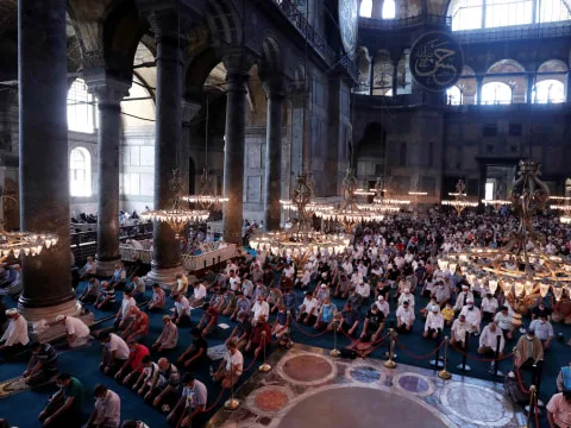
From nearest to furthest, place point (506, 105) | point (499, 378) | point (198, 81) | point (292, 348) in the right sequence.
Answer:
point (499, 378)
point (292, 348)
point (198, 81)
point (506, 105)

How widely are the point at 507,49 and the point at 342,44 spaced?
1391cm

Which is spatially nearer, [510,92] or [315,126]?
[315,126]

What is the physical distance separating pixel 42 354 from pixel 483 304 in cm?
745

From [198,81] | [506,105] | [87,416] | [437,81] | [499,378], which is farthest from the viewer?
[506,105]

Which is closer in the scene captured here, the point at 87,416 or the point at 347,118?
the point at 87,416

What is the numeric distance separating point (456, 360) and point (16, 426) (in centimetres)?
586

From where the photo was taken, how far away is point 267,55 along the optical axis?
13318 mm

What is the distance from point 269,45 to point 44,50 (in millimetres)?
8435

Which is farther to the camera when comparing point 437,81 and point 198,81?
point 198,81

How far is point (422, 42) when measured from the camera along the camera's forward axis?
1065 cm

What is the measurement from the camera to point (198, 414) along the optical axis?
470 centimetres

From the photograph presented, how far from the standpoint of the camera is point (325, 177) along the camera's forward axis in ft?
58.4

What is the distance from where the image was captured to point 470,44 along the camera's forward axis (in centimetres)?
2511

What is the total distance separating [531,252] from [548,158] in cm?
2406

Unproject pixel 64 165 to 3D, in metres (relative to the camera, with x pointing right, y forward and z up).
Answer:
(-3.22, 6.22, 0.71)

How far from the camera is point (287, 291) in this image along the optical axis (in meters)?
8.03

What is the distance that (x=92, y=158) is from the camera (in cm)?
1976

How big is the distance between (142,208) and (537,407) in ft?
64.2

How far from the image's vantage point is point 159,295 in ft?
27.1

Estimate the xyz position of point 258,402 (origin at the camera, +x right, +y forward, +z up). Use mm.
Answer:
(-323, 5083, -2343)

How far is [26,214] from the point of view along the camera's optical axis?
5.96 metres

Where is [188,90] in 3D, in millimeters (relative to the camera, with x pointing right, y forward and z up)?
(-3448, 14880, 4423)
